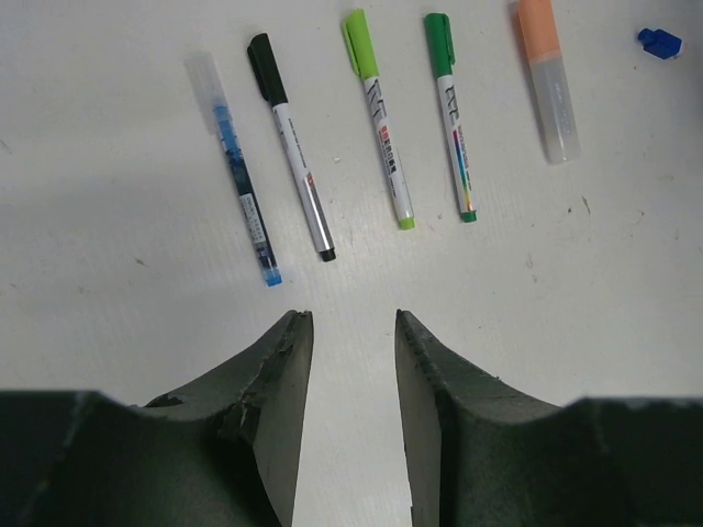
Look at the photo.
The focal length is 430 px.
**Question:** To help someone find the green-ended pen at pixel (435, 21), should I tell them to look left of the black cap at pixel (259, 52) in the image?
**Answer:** no

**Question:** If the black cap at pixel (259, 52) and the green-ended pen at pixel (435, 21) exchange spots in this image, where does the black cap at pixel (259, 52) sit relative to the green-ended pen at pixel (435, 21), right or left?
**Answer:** right

